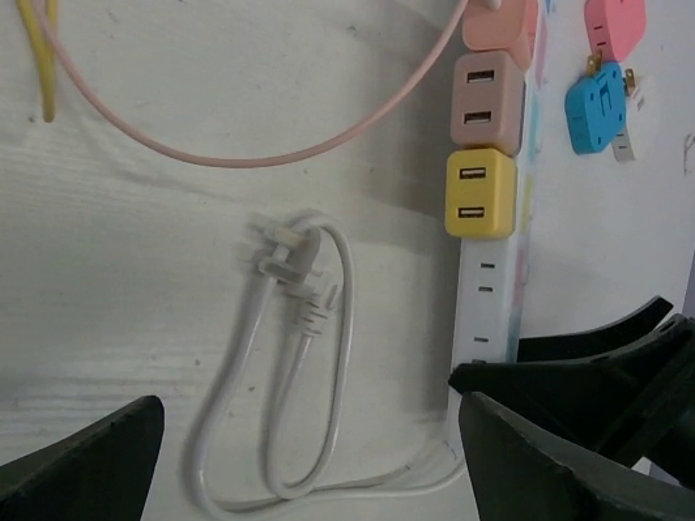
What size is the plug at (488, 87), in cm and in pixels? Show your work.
Physical size ≈ 4.4 cm
Opposite edges: (485, 146), (491, 51)
Size in pixels = √((491 - 485)² + (146 - 51)²) = 95 px
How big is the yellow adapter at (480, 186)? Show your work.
Physical size ≈ 4.4 cm
Opposite edges: (479, 238), (482, 149)
Size in pixels = √((482 - 479)² + (238 - 149)²) = 89 px
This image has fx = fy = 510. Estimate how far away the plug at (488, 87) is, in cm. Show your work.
Depth = focal length · physical size / size in pixels = 510 · 4.4 / 95 = 23.6 cm
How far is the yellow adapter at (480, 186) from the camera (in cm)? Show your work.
Depth = focal length · physical size / size in pixels = 510 · 4.4 / 89 = 25.2 cm
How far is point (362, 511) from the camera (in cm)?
31.7
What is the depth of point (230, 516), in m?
0.253
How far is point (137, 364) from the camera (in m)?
0.214
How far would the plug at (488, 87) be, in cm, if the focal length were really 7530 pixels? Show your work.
Depth = focal length · physical size / size in pixels = 7530 · 4.4 / 95 = 348.8 cm
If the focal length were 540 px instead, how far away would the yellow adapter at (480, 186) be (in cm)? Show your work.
Depth = focal length · physical size / size in pixels = 540 · 4.4 / 89 = 26.7 cm
